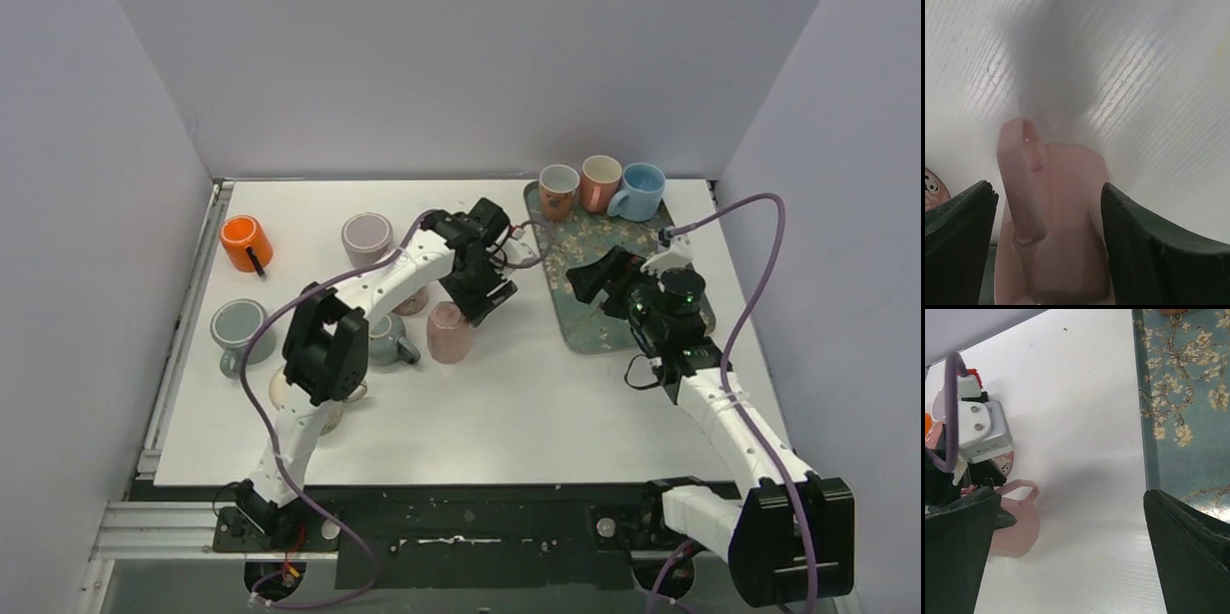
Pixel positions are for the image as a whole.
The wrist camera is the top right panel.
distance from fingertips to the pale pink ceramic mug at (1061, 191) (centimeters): 1.1
